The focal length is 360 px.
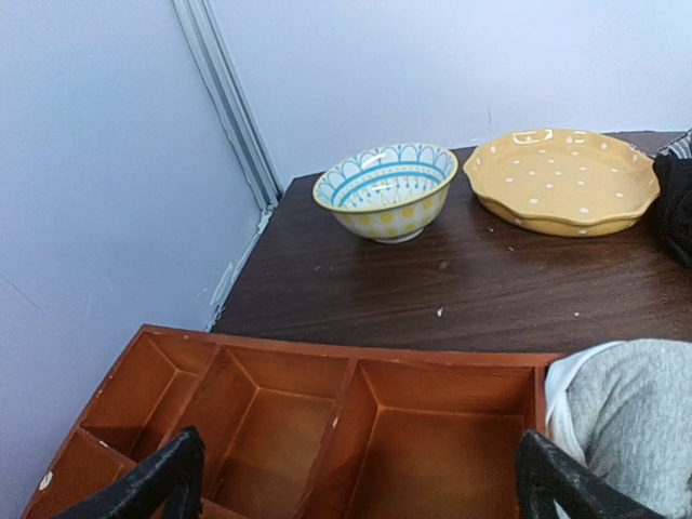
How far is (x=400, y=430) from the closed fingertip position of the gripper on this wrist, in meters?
0.09

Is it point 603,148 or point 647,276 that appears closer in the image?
point 647,276

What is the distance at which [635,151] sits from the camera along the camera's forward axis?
0.28 metres

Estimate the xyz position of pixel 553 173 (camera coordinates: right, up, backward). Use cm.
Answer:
(19.2, 9.4, -31.1)

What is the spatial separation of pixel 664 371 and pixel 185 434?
15.7cm

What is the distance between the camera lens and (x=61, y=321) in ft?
0.66

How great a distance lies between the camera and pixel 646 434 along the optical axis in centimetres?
8.6

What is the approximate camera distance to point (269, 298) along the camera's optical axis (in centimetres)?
29.6

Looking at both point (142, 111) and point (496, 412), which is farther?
point (142, 111)

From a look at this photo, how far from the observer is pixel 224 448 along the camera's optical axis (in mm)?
186

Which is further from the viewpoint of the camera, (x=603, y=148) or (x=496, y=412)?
(x=603, y=148)

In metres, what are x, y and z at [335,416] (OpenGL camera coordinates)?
(-0.008, -0.061, -0.142)

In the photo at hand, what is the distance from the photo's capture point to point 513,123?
40.9 centimetres

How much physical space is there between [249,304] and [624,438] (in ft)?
0.91

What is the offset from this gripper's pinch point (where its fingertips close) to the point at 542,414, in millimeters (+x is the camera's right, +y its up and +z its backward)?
(69, -2, -24)

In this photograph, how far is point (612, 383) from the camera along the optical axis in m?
0.11

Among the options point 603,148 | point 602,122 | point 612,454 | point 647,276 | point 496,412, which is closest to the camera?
point 612,454

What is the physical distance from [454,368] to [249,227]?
0.38 m

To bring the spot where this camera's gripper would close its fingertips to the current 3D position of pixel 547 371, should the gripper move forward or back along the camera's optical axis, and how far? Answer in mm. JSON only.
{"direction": "forward", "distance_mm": 35}

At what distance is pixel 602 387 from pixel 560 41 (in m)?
0.41

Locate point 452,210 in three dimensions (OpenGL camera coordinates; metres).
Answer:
(0.089, 0.055, -0.324)

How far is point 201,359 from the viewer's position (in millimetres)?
221

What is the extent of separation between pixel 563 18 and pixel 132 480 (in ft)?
1.69

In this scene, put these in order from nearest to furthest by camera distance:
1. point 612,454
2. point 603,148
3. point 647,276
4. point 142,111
point 612,454 → point 647,276 → point 142,111 → point 603,148

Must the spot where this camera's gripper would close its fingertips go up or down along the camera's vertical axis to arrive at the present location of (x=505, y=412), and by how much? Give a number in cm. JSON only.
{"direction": "down", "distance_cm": 1.9}

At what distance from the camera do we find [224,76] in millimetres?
406
